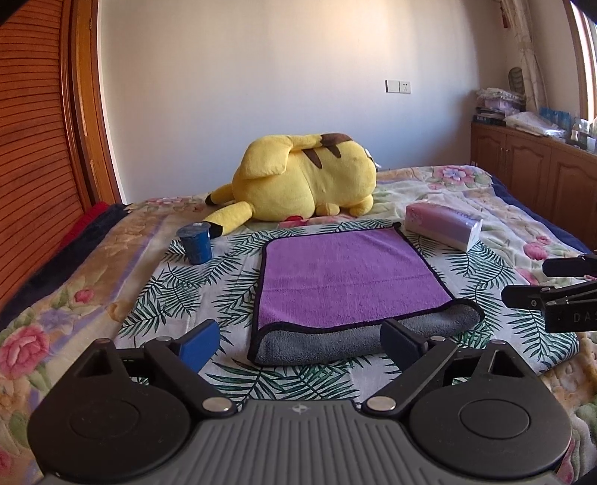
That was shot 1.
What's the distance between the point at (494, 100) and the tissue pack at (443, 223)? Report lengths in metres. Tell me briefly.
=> Roughly 1.57 m in a straight line.
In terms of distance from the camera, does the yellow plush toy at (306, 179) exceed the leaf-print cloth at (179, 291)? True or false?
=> true
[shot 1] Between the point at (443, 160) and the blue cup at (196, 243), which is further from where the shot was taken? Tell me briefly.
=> The point at (443, 160), it's more distant.
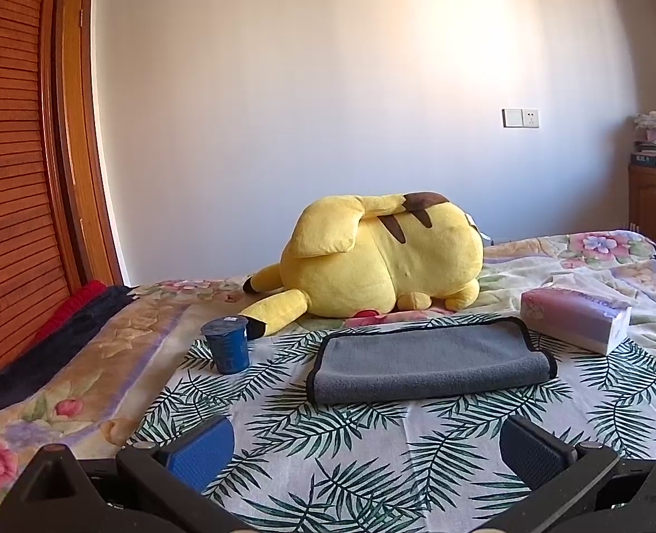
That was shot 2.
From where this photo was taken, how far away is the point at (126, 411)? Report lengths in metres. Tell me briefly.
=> Estimated at 0.51 m.
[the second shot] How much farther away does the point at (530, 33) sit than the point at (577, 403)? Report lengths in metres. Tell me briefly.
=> I'd say 1.13 m.
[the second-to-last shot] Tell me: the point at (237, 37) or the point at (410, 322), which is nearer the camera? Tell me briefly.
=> Should be the point at (410, 322).
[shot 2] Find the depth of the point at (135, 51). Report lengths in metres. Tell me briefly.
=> Around 1.65 m.
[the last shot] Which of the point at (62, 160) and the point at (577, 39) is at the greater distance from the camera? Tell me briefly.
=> The point at (577, 39) is further.
